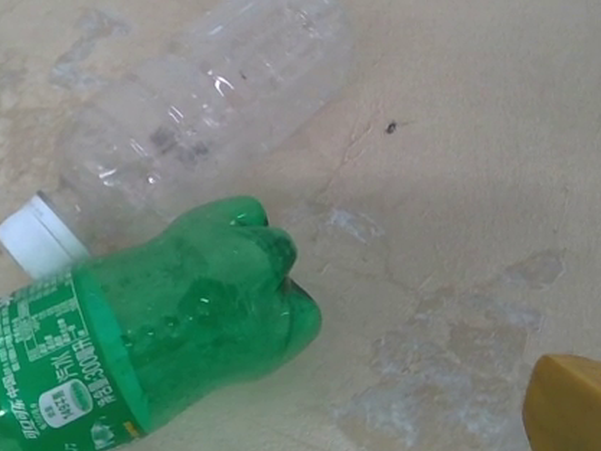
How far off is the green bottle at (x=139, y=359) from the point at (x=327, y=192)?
about 121 mm
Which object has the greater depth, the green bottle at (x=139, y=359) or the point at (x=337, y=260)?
the point at (x=337, y=260)
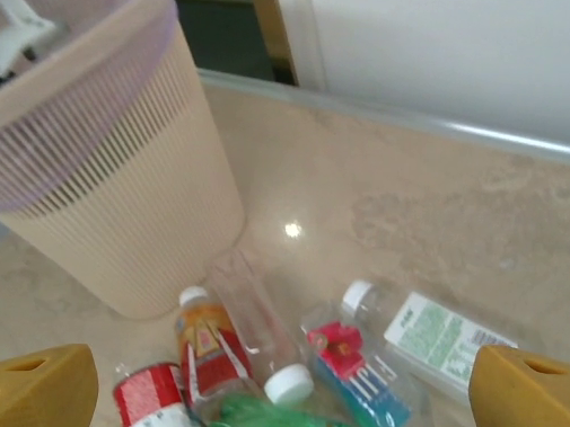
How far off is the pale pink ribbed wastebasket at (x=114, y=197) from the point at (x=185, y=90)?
about 113 mm
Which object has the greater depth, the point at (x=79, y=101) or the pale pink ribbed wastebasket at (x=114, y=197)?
the pale pink ribbed wastebasket at (x=114, y=197)
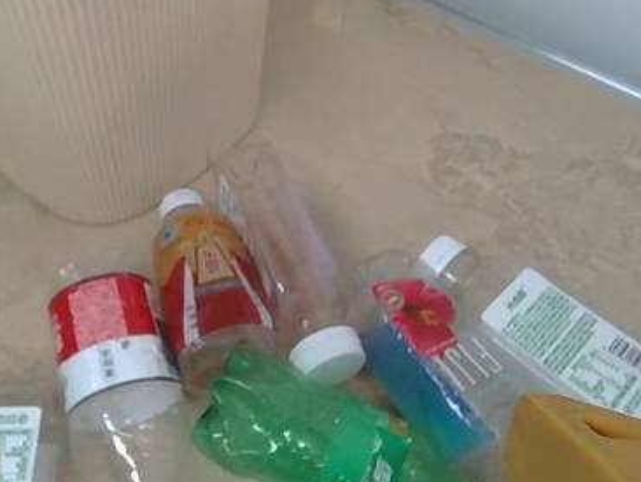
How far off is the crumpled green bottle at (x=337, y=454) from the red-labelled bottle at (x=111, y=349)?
about 124 mm
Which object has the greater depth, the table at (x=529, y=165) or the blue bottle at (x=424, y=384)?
the table
